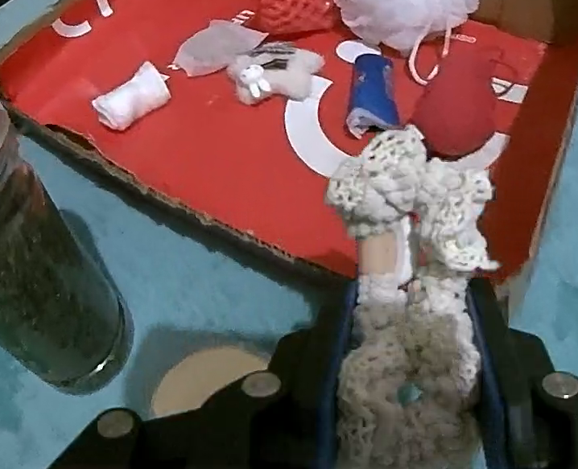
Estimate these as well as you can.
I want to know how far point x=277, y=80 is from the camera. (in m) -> About 0.29 m.
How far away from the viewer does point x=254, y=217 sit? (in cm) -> I'd say 25 cm.
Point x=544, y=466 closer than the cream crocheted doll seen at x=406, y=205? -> yes
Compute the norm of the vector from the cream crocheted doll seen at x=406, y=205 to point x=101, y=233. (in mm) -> Roughly 202 mm in a straight line.
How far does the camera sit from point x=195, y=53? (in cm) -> 34 cm, roughly.
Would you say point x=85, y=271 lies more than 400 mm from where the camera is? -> no
